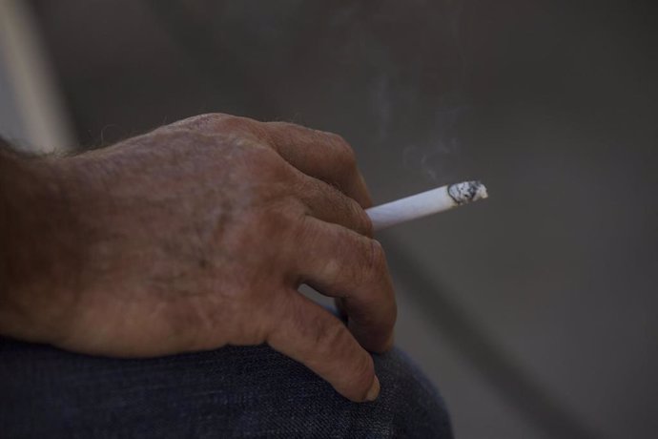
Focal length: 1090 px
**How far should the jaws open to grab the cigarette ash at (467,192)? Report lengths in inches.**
0.3 in

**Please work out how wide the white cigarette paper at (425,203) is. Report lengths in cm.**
0.9 cm

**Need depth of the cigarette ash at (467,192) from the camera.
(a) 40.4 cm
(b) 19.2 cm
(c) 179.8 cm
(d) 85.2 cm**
a

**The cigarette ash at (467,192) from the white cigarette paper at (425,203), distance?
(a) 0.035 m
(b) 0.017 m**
b

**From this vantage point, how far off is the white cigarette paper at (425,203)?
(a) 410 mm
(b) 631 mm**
a

